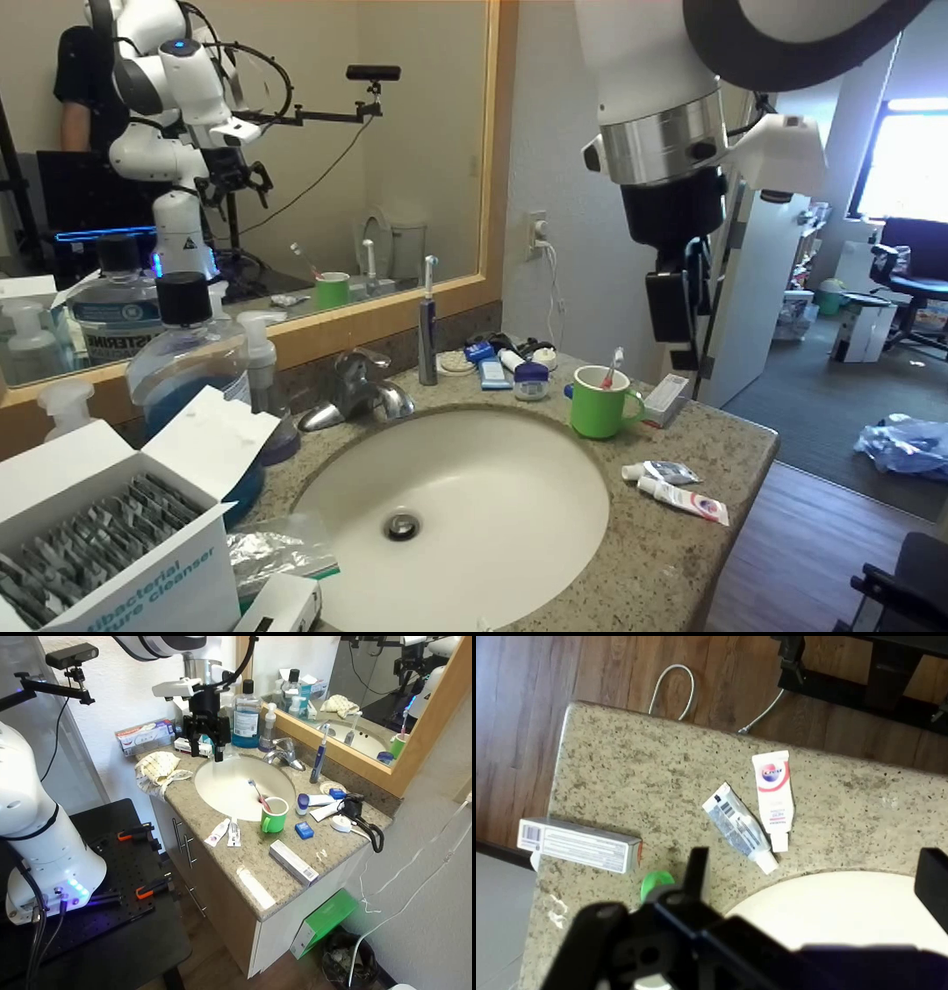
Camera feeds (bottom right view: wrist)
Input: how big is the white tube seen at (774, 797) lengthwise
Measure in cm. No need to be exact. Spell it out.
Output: Ten centimetres
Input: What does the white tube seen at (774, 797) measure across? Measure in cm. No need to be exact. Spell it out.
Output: Four centimetres
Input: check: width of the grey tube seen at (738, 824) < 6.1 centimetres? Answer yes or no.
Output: Yes
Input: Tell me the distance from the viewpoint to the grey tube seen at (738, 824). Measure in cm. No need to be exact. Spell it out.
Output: Forty centimetres
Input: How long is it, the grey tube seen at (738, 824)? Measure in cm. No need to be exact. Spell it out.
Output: Ten centimetres
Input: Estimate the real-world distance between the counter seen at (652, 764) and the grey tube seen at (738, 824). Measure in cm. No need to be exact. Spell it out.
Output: Twelve centimetres
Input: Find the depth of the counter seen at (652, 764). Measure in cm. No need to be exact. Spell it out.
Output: Forty-two centimetres
